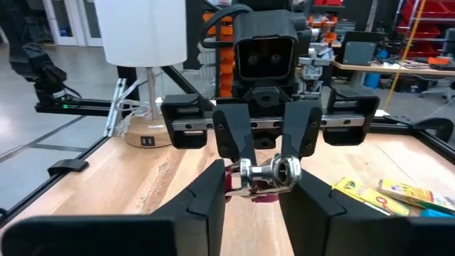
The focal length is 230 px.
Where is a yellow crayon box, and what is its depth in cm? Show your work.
Pixel: (417, 196)
Opposite edges: (414, 205), (419, 187)
Apparent size = √((419 − 414)² + (205 − 187)²) = 19 px
True size ≈ 2.9 cm
Depth = focal length × true size ÷ apparent size = 230 × 2.9 ÷ 19 = 35.1 cm
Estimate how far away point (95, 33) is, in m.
5.200
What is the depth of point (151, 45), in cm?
39.0
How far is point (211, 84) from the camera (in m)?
2.705
